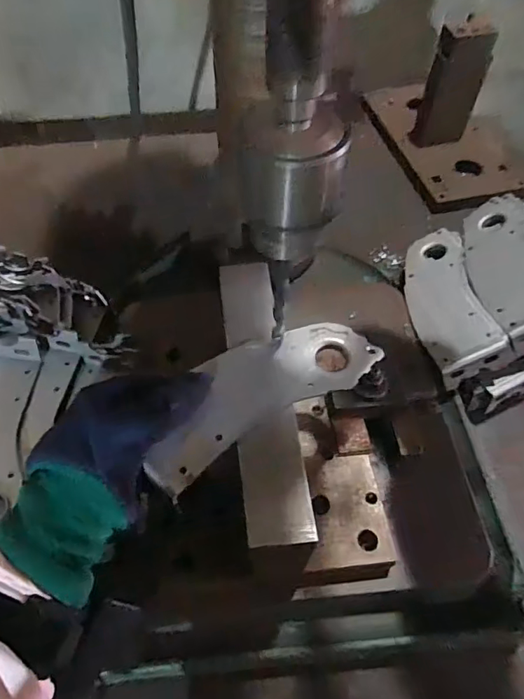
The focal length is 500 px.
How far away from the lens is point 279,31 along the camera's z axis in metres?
0.18

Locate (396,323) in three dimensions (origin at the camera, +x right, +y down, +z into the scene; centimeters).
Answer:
(13.7, -2.6, 52.3)

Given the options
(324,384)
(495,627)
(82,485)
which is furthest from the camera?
(495,627)

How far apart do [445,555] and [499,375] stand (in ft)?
0.61

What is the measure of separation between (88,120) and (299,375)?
111.0cm

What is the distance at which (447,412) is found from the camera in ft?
1.59

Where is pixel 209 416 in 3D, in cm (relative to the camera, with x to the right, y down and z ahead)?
(-3.4, 4.3, 32.2)

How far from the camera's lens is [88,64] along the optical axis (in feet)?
3.60

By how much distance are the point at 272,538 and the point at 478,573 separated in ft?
0.72

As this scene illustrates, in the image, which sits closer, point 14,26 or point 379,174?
point 379,174

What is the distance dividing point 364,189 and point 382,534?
0.52 metres

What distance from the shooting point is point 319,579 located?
39.1cm

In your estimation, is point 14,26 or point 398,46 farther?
point 398,46

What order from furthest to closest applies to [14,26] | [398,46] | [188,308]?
[398,46], [14,26], [188,308]

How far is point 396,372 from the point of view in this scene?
1.646ft

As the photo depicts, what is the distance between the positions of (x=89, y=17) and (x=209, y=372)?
1.04 m

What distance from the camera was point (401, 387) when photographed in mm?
498

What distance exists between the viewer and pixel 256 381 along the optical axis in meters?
0.34

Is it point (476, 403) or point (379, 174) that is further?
point (379, 174)

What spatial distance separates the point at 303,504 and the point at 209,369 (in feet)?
0.36

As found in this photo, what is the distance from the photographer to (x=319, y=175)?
0.23m

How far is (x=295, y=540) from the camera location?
28.6 cm

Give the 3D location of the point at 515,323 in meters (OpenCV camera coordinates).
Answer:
(0.233, -0.023, 0.479)
